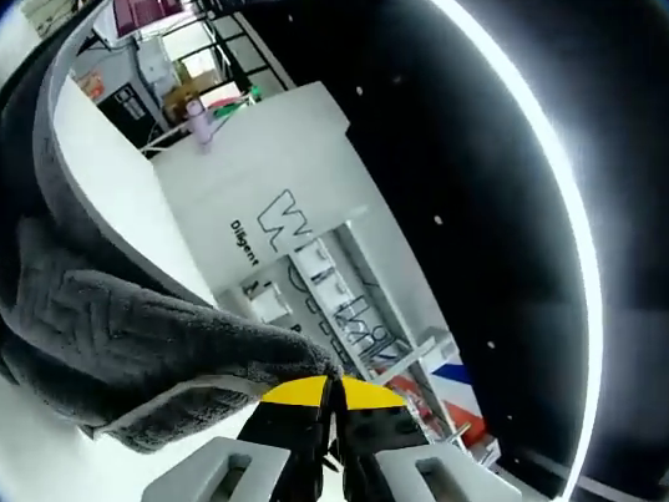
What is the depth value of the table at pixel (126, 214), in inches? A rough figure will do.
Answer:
Maybe 21 inches.
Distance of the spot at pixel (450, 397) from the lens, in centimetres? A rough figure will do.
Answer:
The depth is 318 centimetres.
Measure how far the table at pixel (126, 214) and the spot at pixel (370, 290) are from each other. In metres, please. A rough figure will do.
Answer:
It's about 2.48 metres.
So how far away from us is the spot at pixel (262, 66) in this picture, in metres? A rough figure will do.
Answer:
Around 3.28 metres.
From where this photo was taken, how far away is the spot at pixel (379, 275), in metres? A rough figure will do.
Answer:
The depth is 2.36 metres.
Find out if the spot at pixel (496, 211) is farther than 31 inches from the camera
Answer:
yep
